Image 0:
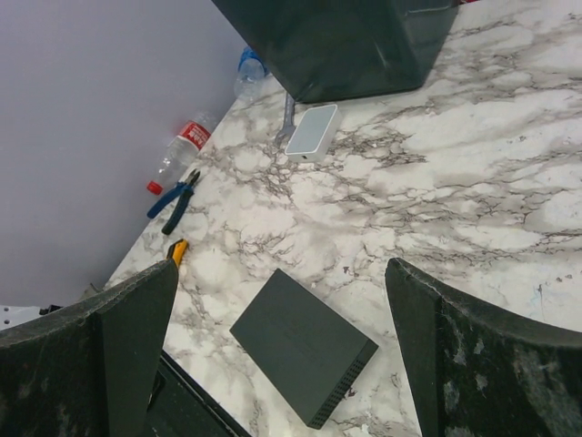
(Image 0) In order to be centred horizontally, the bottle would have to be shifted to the right.
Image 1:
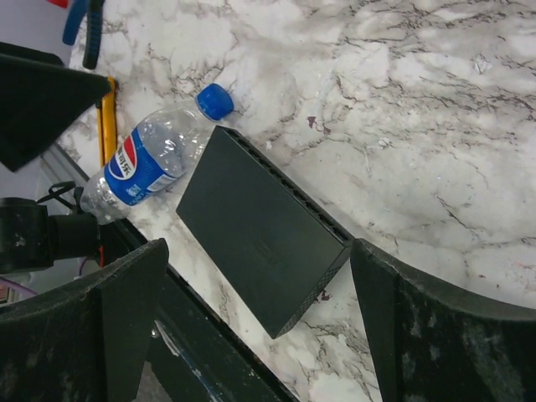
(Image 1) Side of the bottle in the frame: left.
